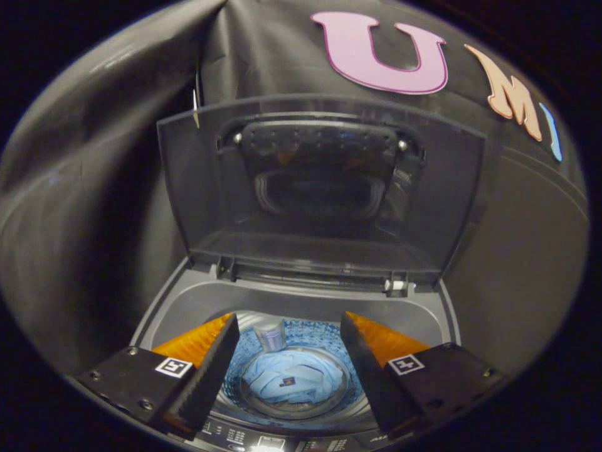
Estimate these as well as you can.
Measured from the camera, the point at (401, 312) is 23.1 cm away.
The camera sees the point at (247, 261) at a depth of 28.0 cm.
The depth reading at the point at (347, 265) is 27.2 cm.
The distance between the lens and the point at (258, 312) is 27.0 cm.
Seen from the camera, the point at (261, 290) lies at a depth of 25.4 cm.
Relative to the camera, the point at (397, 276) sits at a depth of 26.3 cm.
